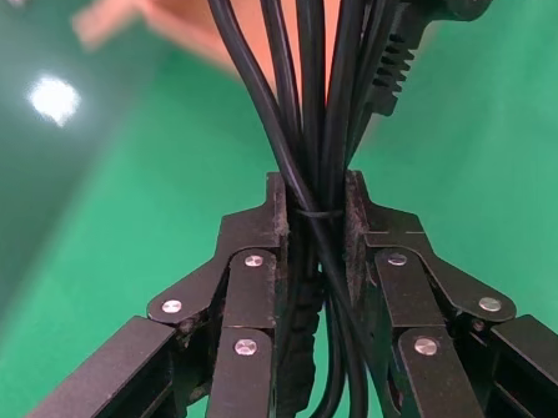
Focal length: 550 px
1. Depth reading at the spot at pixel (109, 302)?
about 0.443 m
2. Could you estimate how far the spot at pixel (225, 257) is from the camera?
about 0.125 m
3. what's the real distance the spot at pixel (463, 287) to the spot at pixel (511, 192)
about 0.262 m
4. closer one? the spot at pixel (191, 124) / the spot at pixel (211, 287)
the spot at pixel (211, 287)
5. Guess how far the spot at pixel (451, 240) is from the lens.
about 0.358 m
